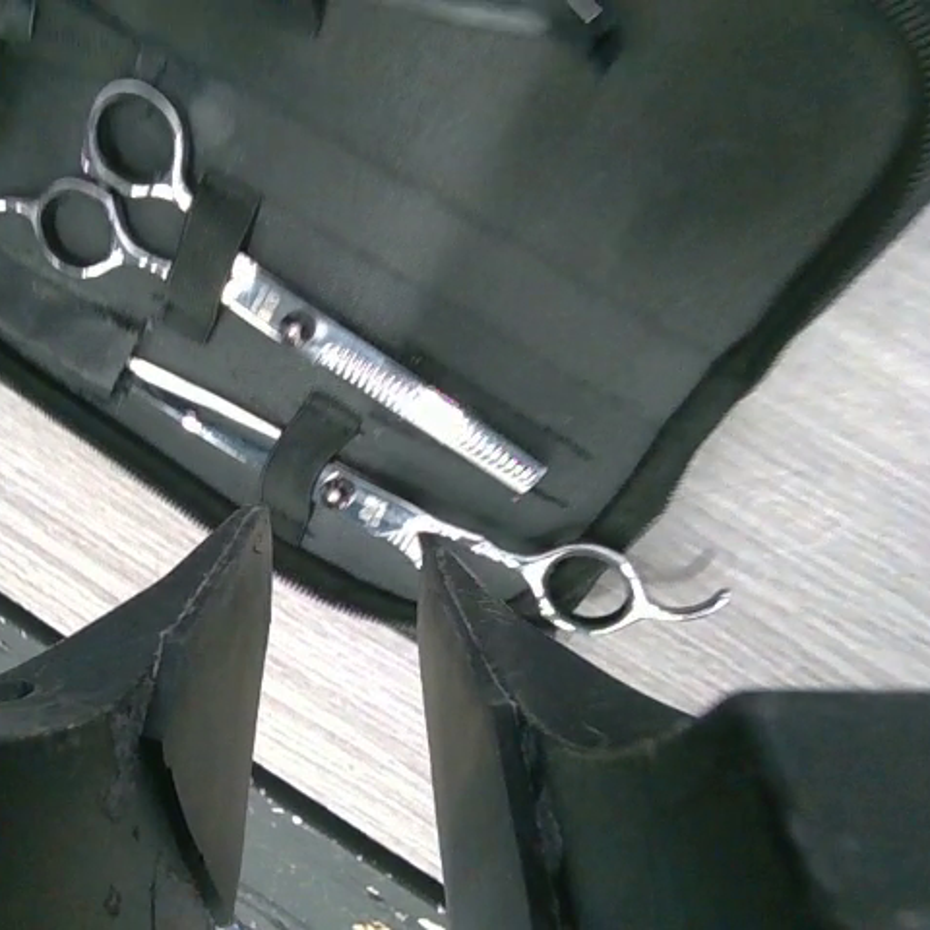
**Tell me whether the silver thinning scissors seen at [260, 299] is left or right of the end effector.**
left

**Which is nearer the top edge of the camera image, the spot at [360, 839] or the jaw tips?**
the jaw tips

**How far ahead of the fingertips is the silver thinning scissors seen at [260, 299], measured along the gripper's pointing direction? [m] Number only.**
0.09

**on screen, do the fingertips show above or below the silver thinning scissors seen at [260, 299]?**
below

